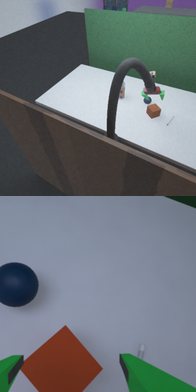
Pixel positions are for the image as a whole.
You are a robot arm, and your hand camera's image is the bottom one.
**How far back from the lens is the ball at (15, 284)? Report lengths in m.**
It's about 0.231 m away.

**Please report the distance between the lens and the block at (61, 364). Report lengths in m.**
Depth: 0.214 m.

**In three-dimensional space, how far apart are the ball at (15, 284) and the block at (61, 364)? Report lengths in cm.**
~10.0 cm

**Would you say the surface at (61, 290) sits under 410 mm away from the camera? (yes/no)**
yes

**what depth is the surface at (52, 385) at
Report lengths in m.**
0.206 m.

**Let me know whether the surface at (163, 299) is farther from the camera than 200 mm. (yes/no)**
yes

